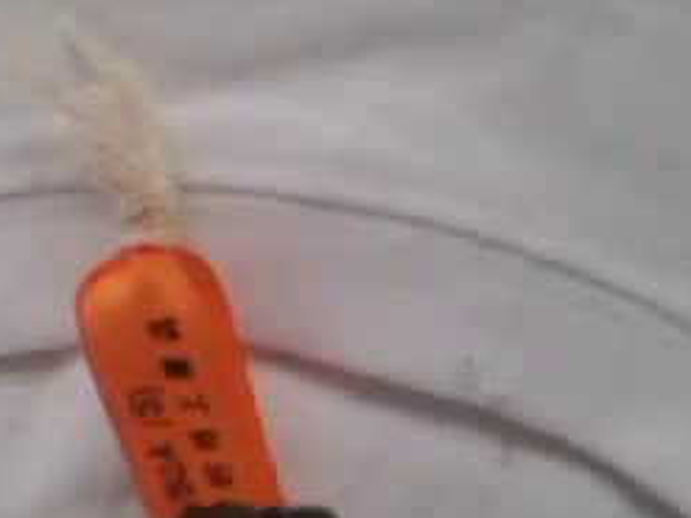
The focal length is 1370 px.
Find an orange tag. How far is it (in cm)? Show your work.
Location: (158, 331)
Edges: (108, 405), (244, 362)
Span in the image = sqrt((244 - 108)^2 + (405 - 362)^2) = 143 px
Actual span ≈ 1.5 cm
Distance from the camera = focal length * actual span / span in the image = 1370 * 1.5 / 143 = 14.4 cm
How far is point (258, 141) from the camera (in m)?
0.147
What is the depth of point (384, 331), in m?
0.149
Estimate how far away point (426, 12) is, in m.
0.140
